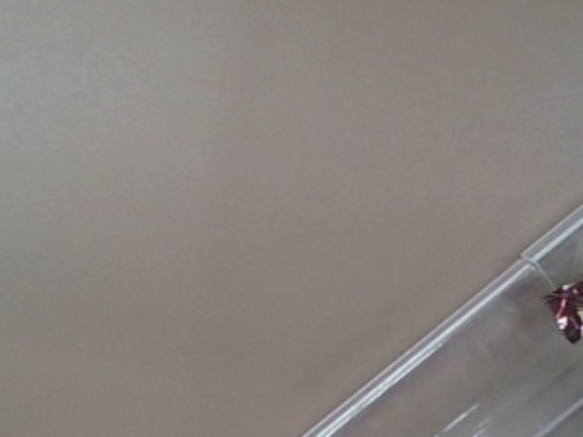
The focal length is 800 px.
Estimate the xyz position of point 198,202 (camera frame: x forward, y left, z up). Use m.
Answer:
(0.588, 0.068, 0.011)

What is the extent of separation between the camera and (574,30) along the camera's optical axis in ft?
1.869

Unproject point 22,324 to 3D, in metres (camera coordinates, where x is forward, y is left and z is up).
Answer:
(0.597, 0.200, -0.080)

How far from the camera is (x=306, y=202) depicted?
1.917 feet

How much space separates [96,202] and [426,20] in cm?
27.1

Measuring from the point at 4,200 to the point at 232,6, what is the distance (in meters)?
0.217

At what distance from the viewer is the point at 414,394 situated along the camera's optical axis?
22.91 inches

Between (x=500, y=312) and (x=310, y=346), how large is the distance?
5.64 inches

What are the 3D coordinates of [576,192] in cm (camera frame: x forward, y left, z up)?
(57.7, -20.9, 1.9)

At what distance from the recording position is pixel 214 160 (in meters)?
0.586

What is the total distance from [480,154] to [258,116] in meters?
0.163

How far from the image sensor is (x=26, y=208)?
0.595 meters

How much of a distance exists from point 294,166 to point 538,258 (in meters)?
0.190

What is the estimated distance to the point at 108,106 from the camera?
0.587m

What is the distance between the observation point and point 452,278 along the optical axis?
1.910 feet

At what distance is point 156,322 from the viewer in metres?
0.592

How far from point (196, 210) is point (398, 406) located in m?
0.209

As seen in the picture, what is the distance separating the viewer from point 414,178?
580 millimetres
